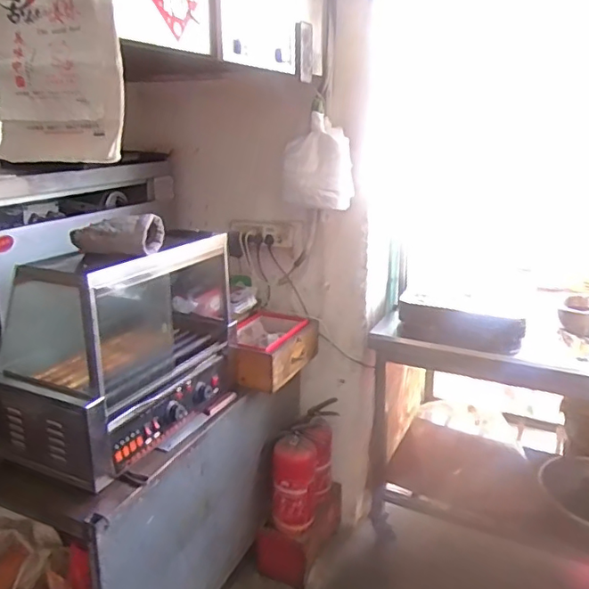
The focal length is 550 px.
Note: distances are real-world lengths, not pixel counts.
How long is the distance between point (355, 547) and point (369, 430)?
0.470 metres

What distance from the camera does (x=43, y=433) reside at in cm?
125.8

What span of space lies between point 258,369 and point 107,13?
1044mm

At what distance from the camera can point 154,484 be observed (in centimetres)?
127.9

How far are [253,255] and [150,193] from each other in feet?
1.409

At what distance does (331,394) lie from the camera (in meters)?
1.971

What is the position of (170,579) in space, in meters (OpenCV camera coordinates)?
(-0.301, 0.691, 1.365)

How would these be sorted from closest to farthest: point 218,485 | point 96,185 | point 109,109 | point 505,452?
point 109,109, point 218,485, point 96,185, point 505,452

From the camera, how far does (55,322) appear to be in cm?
134.7

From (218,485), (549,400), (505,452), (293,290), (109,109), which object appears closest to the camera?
(109,109)

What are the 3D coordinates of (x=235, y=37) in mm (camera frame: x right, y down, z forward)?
(-134, -583, 1213)

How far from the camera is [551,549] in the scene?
6.720ft

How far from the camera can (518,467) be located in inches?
82.76

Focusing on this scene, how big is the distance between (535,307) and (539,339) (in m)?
0.170

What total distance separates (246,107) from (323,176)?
437 millimetres

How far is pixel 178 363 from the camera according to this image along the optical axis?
1424mm

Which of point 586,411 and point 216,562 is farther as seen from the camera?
point 586,411

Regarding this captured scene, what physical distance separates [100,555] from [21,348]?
0.513 m

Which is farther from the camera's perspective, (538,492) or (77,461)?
(538,492)

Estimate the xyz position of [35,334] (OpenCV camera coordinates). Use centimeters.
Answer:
(-62.7, 9.6, 132.4)

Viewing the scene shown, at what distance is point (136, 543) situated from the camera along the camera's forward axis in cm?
124.2

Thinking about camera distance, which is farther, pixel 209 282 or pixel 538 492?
pixel 538 492

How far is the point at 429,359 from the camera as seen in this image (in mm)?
1964
